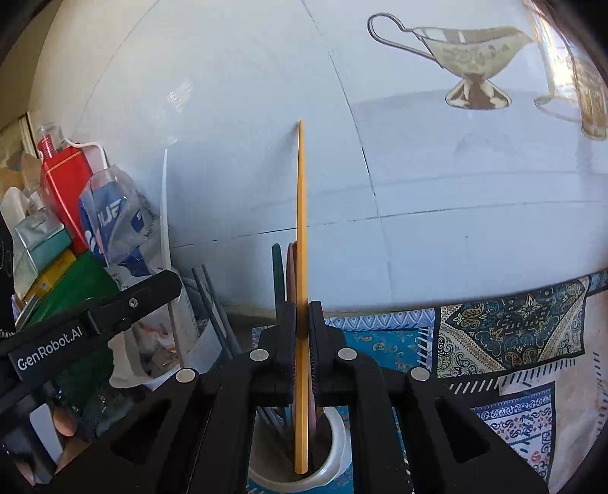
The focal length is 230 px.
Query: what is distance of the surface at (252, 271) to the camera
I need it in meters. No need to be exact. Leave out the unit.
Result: 0.29
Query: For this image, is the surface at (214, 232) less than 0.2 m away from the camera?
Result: No.
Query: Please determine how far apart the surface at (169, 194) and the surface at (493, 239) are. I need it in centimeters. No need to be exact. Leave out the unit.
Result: 36
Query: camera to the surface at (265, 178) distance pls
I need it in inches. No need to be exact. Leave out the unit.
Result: 8
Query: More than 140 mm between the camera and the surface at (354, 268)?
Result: Yes.
